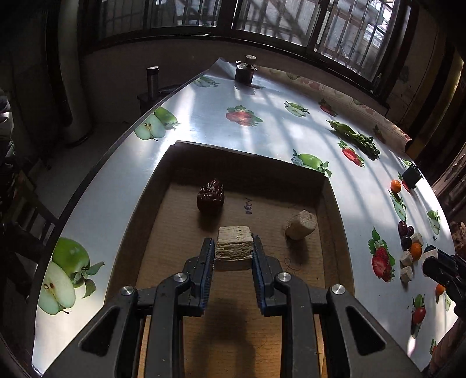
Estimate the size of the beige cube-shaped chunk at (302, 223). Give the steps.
True span ≈ 3.7 cm
Edges: (286, 235), (315, 215)
Span in the image = √((315 − 286)² + (235 − 215)²) = 35 px
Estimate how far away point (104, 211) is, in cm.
15.6
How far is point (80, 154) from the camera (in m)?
1.117
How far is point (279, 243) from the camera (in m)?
0.180
